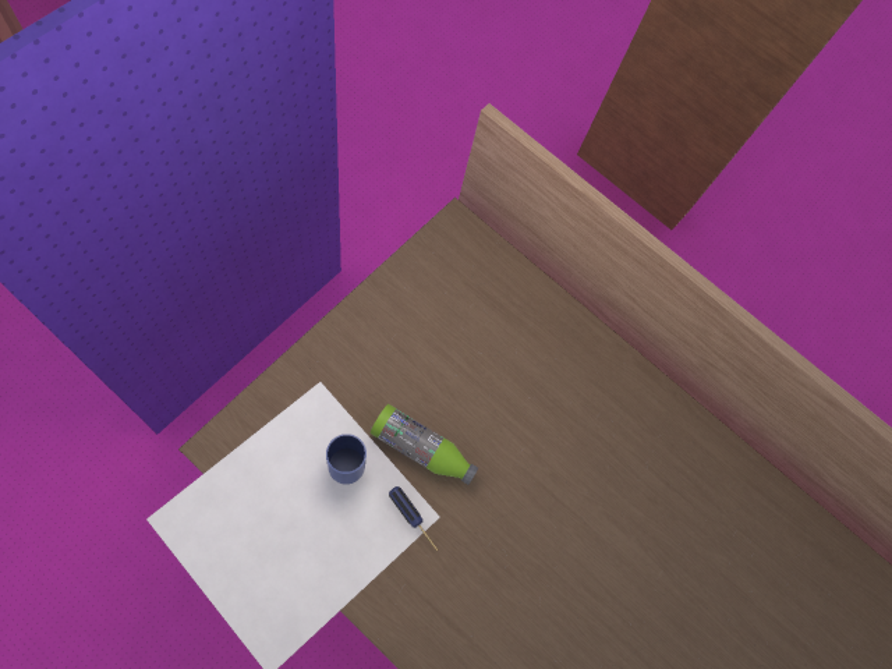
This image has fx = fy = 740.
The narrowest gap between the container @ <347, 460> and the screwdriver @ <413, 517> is 1.9 in.
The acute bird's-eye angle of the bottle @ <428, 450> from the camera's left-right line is 31 deg.
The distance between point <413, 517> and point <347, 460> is 5.2 in.
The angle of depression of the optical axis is 68 deg.
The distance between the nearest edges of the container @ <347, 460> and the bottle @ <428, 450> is 1.1 in.
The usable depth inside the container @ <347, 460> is 3.2 in.
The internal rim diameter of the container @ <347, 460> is 2.1 in.
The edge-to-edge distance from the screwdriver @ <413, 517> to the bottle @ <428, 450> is 1.7 in.
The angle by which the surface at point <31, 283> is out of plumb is 0 deg.
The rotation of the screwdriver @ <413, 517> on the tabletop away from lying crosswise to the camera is 52 deg.
